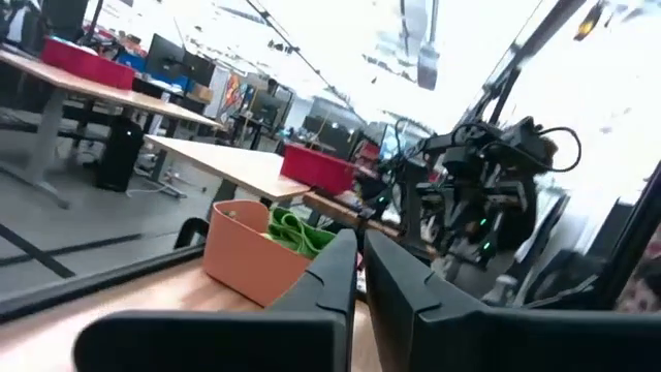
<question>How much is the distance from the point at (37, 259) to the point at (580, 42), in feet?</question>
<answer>About 15.6 ft.</answer>
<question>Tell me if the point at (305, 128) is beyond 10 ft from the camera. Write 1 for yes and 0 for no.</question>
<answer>1</answer>
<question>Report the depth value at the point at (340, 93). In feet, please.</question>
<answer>About 17.0 ft.</answer>
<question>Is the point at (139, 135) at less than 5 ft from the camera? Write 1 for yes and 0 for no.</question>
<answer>0</answer>
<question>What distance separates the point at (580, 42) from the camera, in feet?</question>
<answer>About 10.9 ft.</answer>
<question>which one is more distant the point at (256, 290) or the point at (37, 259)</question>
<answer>The point at (37, 259).</answer>
